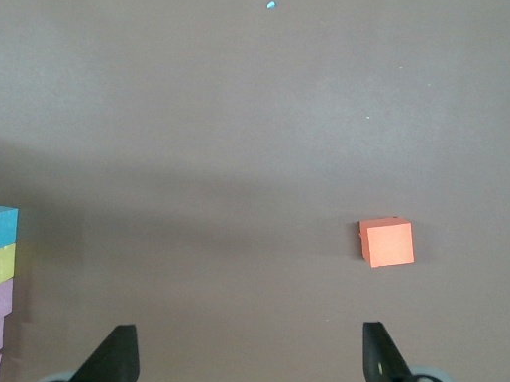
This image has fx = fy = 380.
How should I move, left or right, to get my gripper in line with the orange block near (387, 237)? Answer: right
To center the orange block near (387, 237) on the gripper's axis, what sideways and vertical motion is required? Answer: 16.9 cm to the right, then 5.0 cm down
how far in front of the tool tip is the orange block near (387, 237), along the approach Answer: 36.5 cm
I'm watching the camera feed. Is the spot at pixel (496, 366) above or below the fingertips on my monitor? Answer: below
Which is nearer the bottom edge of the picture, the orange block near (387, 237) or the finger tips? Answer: the finger tips
